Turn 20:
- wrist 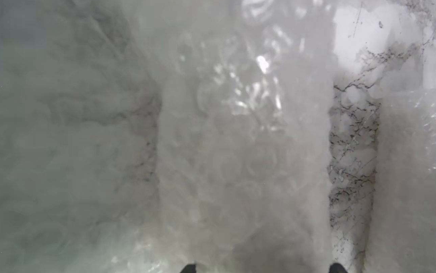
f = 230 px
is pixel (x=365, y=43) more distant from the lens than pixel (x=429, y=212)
yes
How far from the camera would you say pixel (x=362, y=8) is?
0.180 meters
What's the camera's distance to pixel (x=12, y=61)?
0.097 meters
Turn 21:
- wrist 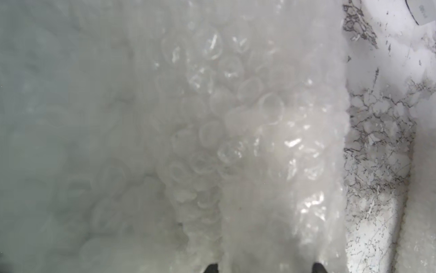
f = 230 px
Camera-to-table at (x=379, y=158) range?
0.208 meters
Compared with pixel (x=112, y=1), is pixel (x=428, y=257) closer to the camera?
no
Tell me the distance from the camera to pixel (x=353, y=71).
0.179 meters
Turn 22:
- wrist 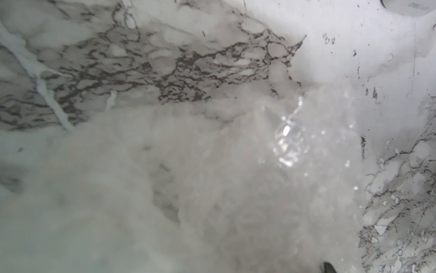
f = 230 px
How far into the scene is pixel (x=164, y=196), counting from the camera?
0.109 meters
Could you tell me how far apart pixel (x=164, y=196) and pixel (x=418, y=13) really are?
0.205 meters
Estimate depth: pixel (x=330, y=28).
0.133 meters
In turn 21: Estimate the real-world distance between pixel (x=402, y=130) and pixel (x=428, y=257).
0.130 meters
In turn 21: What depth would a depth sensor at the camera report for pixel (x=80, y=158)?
0.099 meters
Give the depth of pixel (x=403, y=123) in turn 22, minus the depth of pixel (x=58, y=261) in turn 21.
0.051 meters
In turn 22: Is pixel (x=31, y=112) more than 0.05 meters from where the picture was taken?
yes
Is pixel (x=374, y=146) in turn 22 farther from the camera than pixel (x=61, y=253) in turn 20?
yes
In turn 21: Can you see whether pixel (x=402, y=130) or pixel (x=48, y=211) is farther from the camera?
pixel (x=402, y=130)
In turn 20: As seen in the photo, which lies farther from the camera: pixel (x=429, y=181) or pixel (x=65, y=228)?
pixel (x=429, y=181)
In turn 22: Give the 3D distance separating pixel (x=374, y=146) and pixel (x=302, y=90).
0.069 meters
